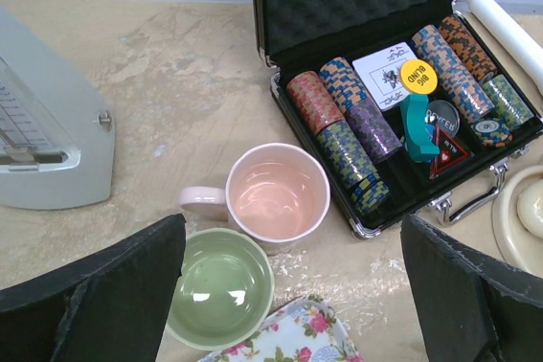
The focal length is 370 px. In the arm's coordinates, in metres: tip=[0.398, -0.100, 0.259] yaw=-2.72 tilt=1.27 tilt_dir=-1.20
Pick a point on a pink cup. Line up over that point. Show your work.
Pink cup: at (275, 196)
Spot straight below the gripper: (262, 277)
Offset right in the picture ≈ 0.013 m
Offset up in the picture ≈ 0.090 m
Picture right, in the arm's axes = (cos(yaw), sin(yaw)) = (cos(-2.72), sin(-2.72)) = (-0.912, -0.409)
Picture up, in the arm's axes = (-sin(yaw), cos(yaw)) = (0.409, -0.912)
Move = offset right × picture right + offset up × picture up = 0.013 × (-0.912, -0.409) + 0.090 × (0.409, -0.912) = (0.025, -0.087) m
Target = tip + move = (0.398, -0.100) + (0.025, -0.087) = (0.423, -0.187) m
Distance to move = √(0.025² + (-0.087)²) = 0.091 m
Lined up to begin with (within 0.02 m)? 0.091 ≥ 0.02, so no
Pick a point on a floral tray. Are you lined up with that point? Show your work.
Floral tray: at (301, 348)
Spot straight below the gripper: (262, 277)
Offset right in the picture ≈ 0.043 m
Offset up in the picture ≈ -0.055 m
Picture right, in the arm's axes = (cos(yaw), sin(yaw)) = (cos(-2.72), sin(-2.72)) = (-0.912, -0.409)
Picture up, in the arm's axes = (-sin(yaw), cos(yaw)) = (0.409, -0.912)
Move = offset right × picture right + offset up × picture up = 0.043 × (-0.912, -0.409) + (-0.055) × (0.409, -0.912) = (-0.062, 0.033) m
Target = tip + move = (0.398, -0.100) + (-0.062, 0.033) = (0.336, -0.067) m
Distance to move = √((-0.062)² + 0.033²) = 0.070 m
Lined up (within 0.02 m)? 0.070 ≥ 0.02, so no
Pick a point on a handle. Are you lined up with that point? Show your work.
Handle: at (205, 201)
Spot straight below the gripper: (262, 277)
Offset right in the picture ≈ -0.050 m
Offset up in the picture ≈ 0.057 m
Picture right, in the arm's axes = (cos(yaw), sin(yaw)) = (cos(-2.72), sin(-2.72)) = (-0.912, -0.409)
Picture up, in the arm's axes = (-sin(yaw), cos(yaw)) = (0.409, -0.912)
Move = offset right × picture right + offset up × picture up = -0.050 × (-0.912, -0.409) + 0.057 × (0.409, -0.912) = (0.069, -0.032) m
Target = tip + move = (0.398, -0.100) + (0.069, -0.032) = (0.467, -0.132) m
Distance to move = √(0.069² + (-0.032)²) = 0.076 m
Lined up (within 0.02 m)? 0.076 ≥ 0.02, so no
